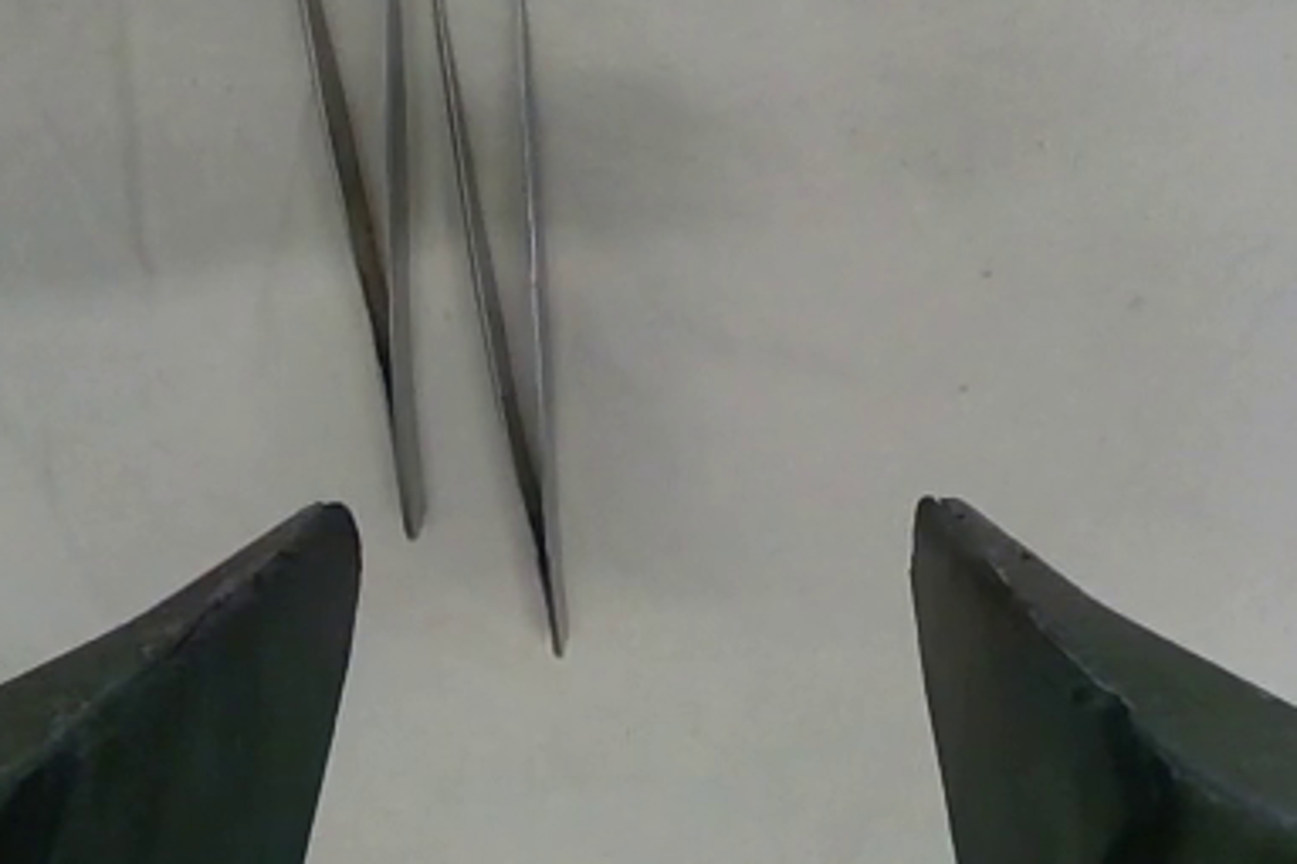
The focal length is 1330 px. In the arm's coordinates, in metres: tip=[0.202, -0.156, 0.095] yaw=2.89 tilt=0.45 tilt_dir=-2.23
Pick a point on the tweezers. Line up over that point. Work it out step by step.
Tweezers: at (384, 269)
Going straight down, the gripper lands at: (560, 244)
Offset right in the image ≈ -0.029 m
Offset up in the image ≈ -0.002 m
Image right, in the arm's axes = (cos(yaw), sin(yaw)) = (cos(2.89), sin(2.89)) = (-0.969, 0.249)
Image up, in the arm's axes = (-sin(yaw), cos(yaw)) = (-0.249, -0.969)
Move = offset right × image right + offset up × image up = -0.029 × (-0.969, 0.249) + (-0.002) × (-0.249, -0.969) = (0.029, -0.005) m
Goal = tip + move = (0.202, -0.156) + (0.029, -0.005) = (0.231, -0.161) m
Length of the move = √(0.029² + (-0.005)²) = 0.029 m
Already lined up (within 0.02 m)? 0.029 ≥ 0.02, so no
